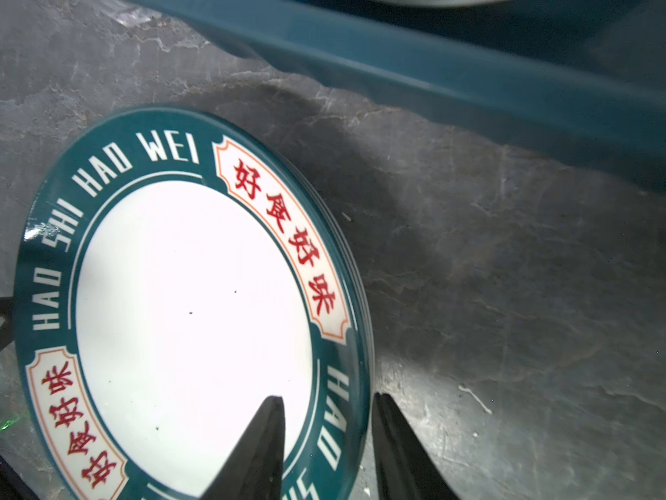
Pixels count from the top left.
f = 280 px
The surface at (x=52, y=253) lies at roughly 0.150m from the camera.
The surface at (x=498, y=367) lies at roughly 0.117m from the camera.
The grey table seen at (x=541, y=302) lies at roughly 0.111m from the camera.
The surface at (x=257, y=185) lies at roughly 0.110m from the camera.
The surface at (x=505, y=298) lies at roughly 0.114m from the camera.
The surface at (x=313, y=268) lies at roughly 0.105m from the camera.
